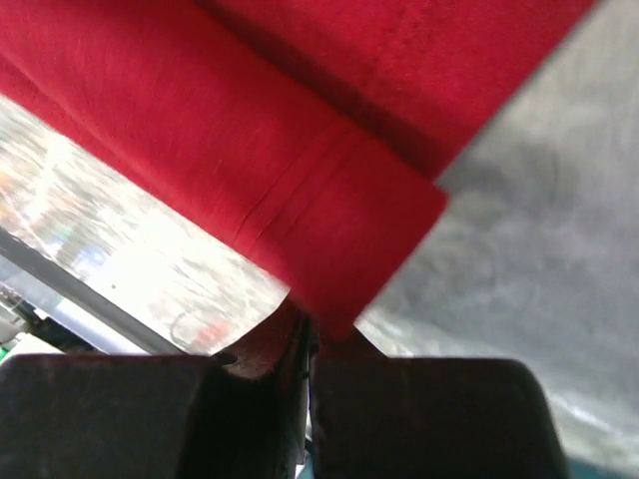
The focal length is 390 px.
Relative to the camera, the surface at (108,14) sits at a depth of 8.9 cm.
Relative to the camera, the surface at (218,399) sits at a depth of 3.8 cm.
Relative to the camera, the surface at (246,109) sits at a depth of 8.9 cm.
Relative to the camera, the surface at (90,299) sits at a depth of 42.1 cm.
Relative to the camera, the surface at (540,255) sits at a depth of 9.3 cm.
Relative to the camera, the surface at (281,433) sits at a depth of 6.1 cm.
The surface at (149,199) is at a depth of 17.2 cm.
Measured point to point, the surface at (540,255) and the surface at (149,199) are 15.3 cm apart.
